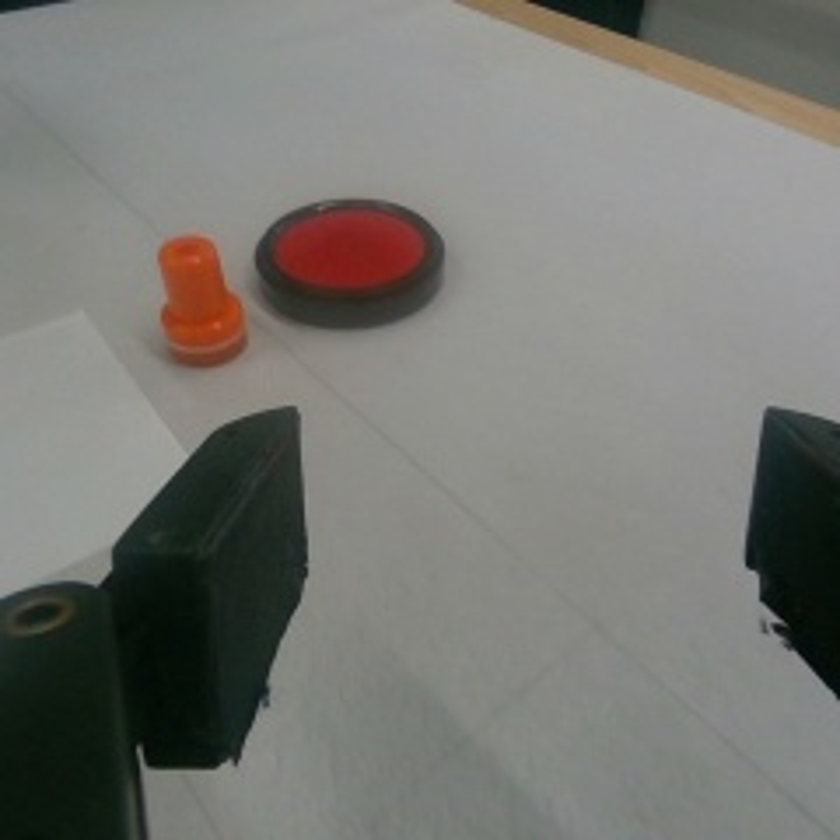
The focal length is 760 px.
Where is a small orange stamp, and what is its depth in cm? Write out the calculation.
Location: (201, 306)
Endpoints: (199, 235), (206, 364)
Size in the image = √((206 − 199)² + (364 − 235)²) = 129 px
Physical size ≈ 4.0 cm
Distance from the camera = focal length × physical size ÷ size in the image = 760 × 4.0 ÷ 129 = 23.6 cm
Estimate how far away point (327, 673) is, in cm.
17.4
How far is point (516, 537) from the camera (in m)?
0.202
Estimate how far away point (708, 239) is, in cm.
31.2
